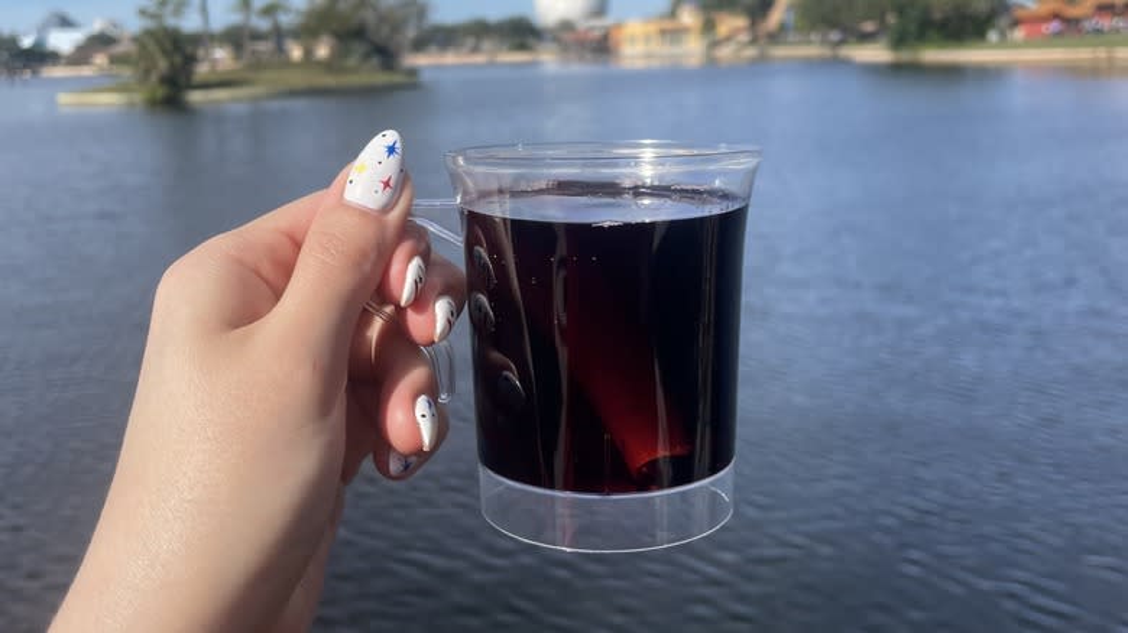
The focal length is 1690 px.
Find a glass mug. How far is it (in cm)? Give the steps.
Position in the image: (600, 336)
Edge pixels: (592, 145), (612, 549)
Size in pixels = √((612 - 592)² + (549 - 145)²) = 404 px
Real size ≈ 10.0 cm
Distance from the camera = focal length · real size / size in pixels = 1690 · 10.0 / 404 = 41.8 cm
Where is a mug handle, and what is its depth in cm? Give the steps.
Position in the image: (451, 236)
Edge pixels: (434, 200), (440, 402)
Size in pixels = √((440 - 434)² + (402 - 200)²) = 202 px
Real size ≈ 5.0 cm
Distance from the camera = focal length · real size / size in pixels = 1690 · 5.0 / 202 = 41.8 cm
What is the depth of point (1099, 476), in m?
0.43
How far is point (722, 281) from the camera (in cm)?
41.6
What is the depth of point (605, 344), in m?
0.41
